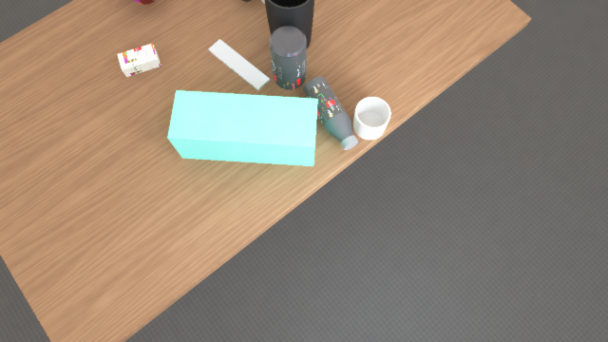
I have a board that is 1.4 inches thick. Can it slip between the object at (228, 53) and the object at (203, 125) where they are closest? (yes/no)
yes
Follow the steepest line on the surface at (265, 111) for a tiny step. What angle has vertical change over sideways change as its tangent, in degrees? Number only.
0
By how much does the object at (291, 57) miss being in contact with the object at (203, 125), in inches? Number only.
2.6
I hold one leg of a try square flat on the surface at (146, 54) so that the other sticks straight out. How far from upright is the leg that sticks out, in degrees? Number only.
0
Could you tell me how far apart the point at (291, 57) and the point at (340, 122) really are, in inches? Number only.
5.7
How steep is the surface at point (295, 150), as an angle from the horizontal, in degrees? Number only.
90
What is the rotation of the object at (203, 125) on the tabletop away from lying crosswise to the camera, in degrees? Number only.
4
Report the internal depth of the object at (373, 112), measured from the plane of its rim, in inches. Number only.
2.0
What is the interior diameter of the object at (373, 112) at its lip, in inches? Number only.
2.4
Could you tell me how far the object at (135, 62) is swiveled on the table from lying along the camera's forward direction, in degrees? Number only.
69
